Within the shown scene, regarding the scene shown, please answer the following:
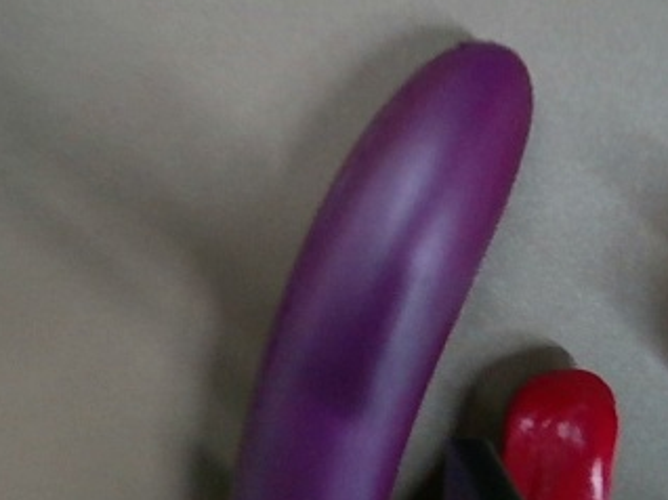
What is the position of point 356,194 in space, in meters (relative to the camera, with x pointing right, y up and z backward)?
(0.005, 0.012, -0.179)

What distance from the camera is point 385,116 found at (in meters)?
0.183

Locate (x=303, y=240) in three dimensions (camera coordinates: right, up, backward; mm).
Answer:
(-8, 3, -211)

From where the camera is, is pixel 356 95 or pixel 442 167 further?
pixel 356 95

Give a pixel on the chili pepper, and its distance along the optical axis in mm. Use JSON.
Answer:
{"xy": [557, 448], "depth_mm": 204}

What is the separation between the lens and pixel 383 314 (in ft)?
0.586

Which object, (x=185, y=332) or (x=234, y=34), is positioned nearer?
(x=234, y=34)

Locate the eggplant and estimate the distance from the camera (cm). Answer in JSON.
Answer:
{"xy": [372, 358], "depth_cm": 18.2}

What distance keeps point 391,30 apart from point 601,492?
0.122 metres

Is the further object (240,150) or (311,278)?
(240,150)

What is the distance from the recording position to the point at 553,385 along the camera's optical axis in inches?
8.21

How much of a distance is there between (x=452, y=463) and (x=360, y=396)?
0.131ft

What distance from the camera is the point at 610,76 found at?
0.666 feet

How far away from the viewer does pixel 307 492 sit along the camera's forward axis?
0.192 m

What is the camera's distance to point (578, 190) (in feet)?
0.691

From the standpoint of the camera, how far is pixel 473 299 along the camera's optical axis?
0.218 metres

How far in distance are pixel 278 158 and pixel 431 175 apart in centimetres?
4.7

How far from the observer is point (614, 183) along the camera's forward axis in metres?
0.211

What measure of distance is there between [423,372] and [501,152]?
0.170 ft
